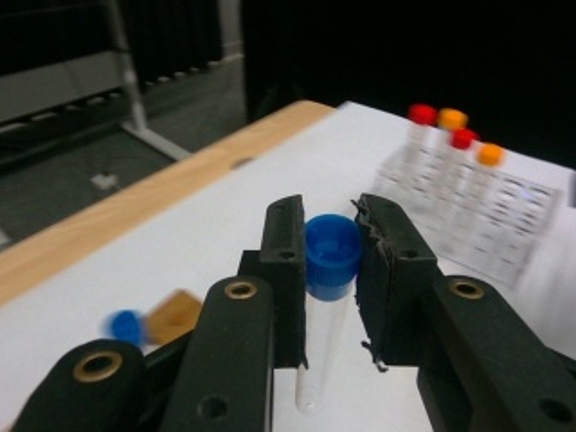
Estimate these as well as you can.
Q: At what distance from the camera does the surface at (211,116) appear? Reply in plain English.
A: The distance between the lens and the surface at (211,116) is 2.007 m.
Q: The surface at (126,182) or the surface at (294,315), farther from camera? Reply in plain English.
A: Between the surface at (126,182) and the surface at (294,315), the object deeper in the scene is the surface at (126,182).
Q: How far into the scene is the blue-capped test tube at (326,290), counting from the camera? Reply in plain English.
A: The range from the camera to the blue-capped test tube at (326,290) is 0.092 m.
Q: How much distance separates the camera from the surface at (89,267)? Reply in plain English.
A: The estimated depth of the surface at (89,267) from the camera is 0.370 m.
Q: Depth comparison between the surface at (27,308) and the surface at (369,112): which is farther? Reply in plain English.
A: Between the surface at (27,308) and the surface at (369,112), the more distant from the lens is the surface at (369,112).
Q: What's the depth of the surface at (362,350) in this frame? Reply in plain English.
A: As far as I can tell, the surface at (362,350) is 0.307 m from the camera.
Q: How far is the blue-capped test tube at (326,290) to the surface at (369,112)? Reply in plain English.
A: The surface at (369,112) lies at a distance from the blue-capped test tube at (326,290) of about 0.614 m.
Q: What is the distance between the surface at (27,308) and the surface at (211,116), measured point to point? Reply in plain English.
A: The Euclidean distance from the surface at (27,308) to the surface at (211,116) measures 1.786 m.
